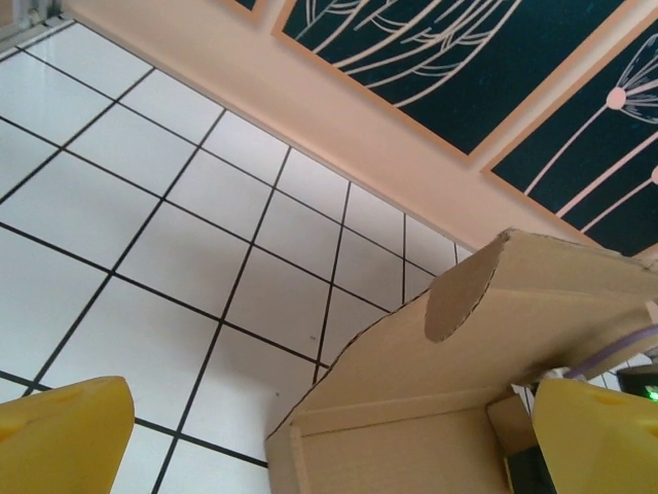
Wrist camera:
Work out how far the point at <148, 396> is from the camera's viewpoint.
=> Roughly 29.6cm.
From where this photo was taken, how far away is the point at <17, 448>?
=> Roughly 6.3cm.
Which of the point at <57, 48> and the point at <368, 154> is at the greater distance from the camera?
=> The point at <368, 154>.
